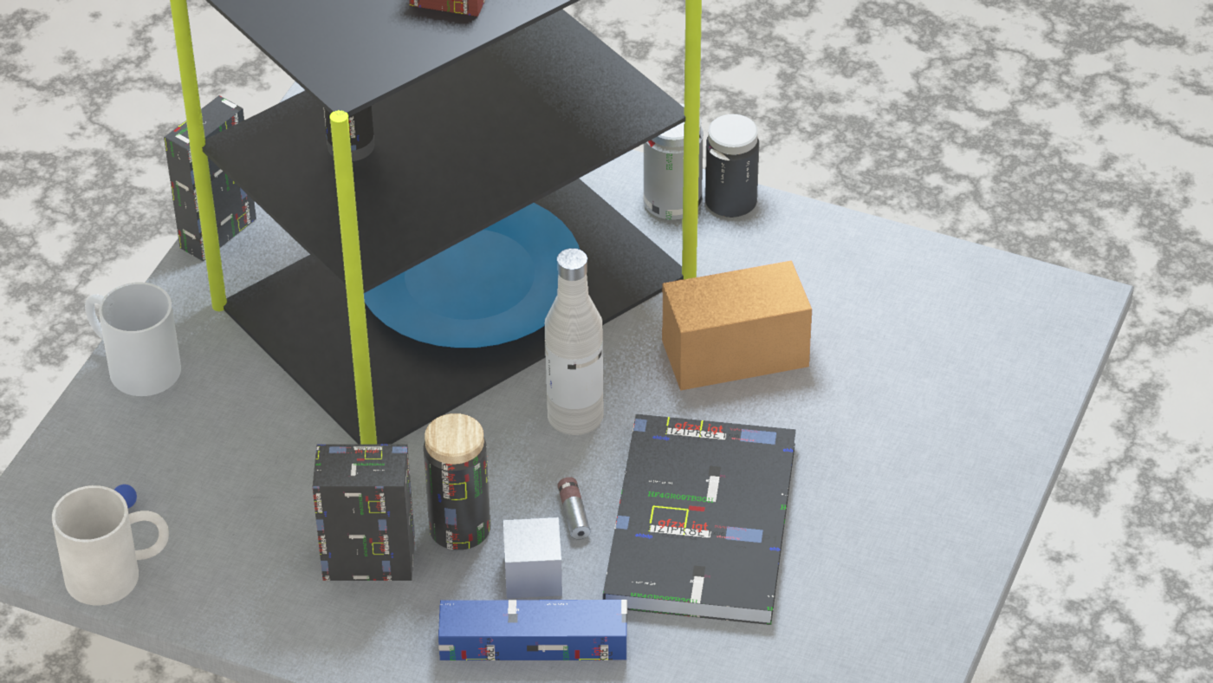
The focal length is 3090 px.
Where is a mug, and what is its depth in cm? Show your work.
Pixel: (137, 337)
Opposite edges: (121, 285), (156, 393)
Span in the image = sqrt((156 - 121)^2 + (393 - 285)^2) = 114 px
Physical span: about 12.2 cm
Depth = focal length * physical span / span in the image = 3090 * 12.2 / 114 = 330.7 cm
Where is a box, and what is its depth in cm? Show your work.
Pixel: (736, 325)
Opposite edges: (661, 338), (811, 311)
Span in the image = sqrt((811 - 661)^2 + (338 - 311)^2) = 152 px
Physical span: about 16.7 cm
Depth = focal length * physical span / span in the image = 3090 * 16.7 / 152 = 339.5 cm
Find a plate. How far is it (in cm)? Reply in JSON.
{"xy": [480, 284], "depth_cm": 343.5}
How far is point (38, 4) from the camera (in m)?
4.944
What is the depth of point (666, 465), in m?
3.225
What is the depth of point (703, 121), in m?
4.733
